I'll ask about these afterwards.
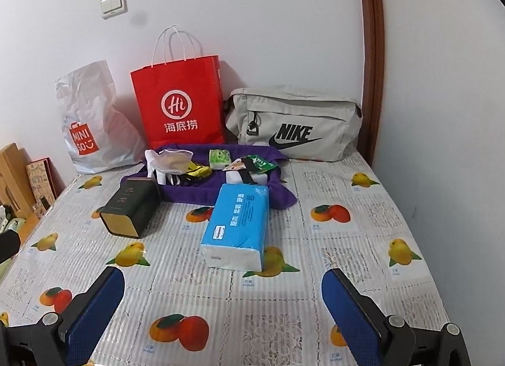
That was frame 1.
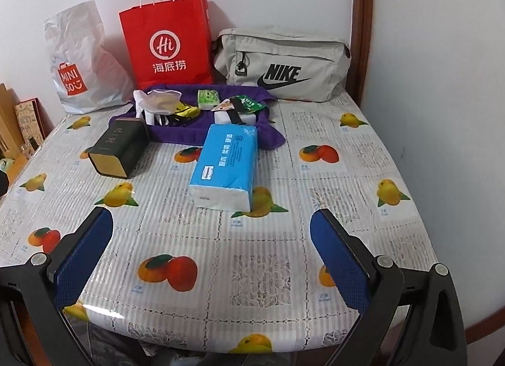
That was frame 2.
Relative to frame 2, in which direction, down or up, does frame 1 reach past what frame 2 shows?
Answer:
up
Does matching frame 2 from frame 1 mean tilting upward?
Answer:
no
